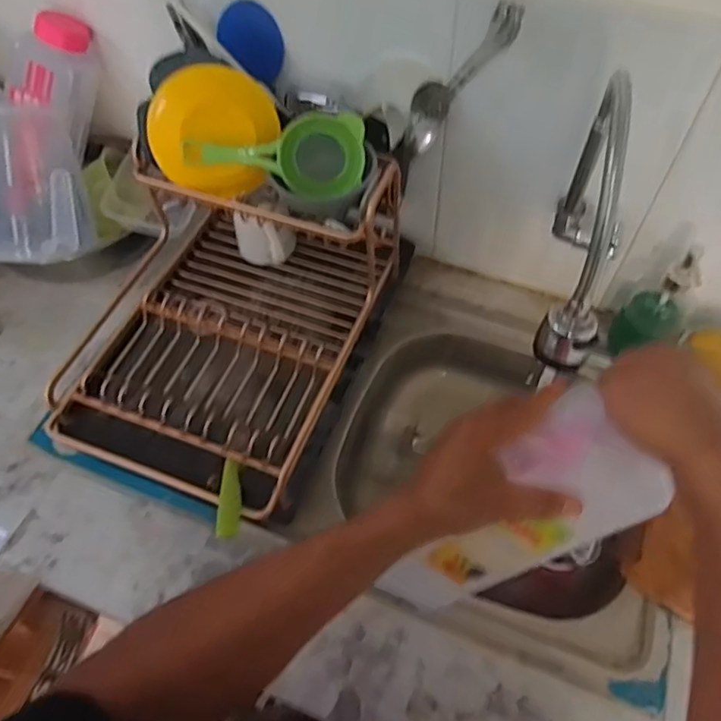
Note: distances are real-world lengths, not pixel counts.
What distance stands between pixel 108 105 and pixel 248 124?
34.5 centimetres

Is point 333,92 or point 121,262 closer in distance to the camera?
point 333,92

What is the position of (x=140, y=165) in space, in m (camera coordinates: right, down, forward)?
(-0.243, -0.220, 0.646)

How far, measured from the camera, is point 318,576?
0.40 meters

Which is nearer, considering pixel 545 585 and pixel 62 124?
pixel 545 585

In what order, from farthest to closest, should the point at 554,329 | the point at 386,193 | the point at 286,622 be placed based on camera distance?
the point at 386,193, the point at 554,329, the point at 286,622

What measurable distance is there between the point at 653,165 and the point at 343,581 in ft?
1.68

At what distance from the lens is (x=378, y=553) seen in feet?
1.35

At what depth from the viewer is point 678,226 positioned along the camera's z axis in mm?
648

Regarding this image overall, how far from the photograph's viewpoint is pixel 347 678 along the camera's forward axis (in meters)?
0.58

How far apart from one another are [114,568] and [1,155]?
516 millimetres

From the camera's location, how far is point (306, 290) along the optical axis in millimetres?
813

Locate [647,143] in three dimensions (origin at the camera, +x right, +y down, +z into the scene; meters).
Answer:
(0.295, -0.224, 0.558)

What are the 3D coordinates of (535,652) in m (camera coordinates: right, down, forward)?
(0.179, 0.294, 0.594)

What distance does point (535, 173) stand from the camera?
68.1cm

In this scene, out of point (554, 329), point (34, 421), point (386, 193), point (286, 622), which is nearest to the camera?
point (286, 622)

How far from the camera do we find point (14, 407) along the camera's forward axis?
2.500ft

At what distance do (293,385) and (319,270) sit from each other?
0.23 metres

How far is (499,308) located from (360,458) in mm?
281

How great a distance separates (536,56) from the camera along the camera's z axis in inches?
21.74

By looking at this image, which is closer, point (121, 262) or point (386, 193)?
point (386, 193)

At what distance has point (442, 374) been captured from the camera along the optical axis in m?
0.79

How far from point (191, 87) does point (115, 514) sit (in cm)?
46.5
